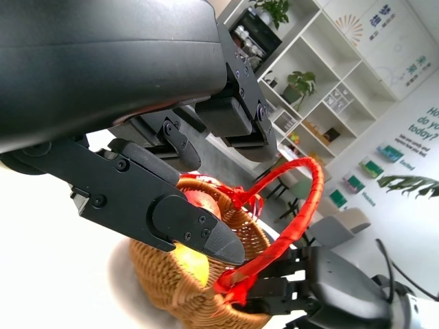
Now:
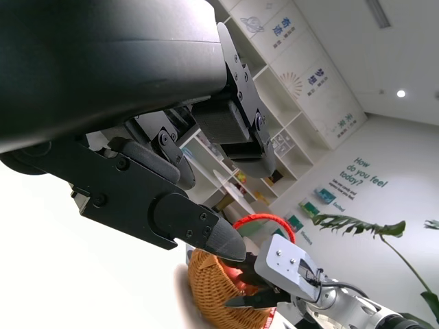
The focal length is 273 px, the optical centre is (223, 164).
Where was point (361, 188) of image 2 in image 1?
[436, 142]
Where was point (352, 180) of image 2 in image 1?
[424, 134]
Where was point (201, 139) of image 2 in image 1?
hidden
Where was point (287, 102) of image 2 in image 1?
[345, 51]
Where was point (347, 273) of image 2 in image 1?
[417, 236]
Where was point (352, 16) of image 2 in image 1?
out of view
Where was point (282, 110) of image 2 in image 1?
[339, 61]
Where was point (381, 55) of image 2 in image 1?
out of view
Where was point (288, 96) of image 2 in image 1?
[345, 43]
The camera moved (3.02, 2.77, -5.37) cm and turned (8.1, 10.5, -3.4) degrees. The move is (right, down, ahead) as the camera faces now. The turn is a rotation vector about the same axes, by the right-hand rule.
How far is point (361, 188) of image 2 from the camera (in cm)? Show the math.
In image 1: (436, 142)
Lens distortion: small
With the camera's turn undone = (436, 142) rotated by (-8.1, -10.5, 3.4) degrees = (365, 191)
Disparity in x = 365 - 361 = 4 px, too small to triangulate
Estimated depth ≈ 318.2 cm
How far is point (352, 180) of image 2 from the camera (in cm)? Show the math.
In image 1: (424, 134)
Lens distortion: small
With the camera's turn undone = (424, 134) rotated by (-8.1, -10.5, 3.4) degrees = (355, 183)
Disparity in x = 355 - 352 = 3 px, too small to triangulate
Estimated depth ≈ 335.2 cm
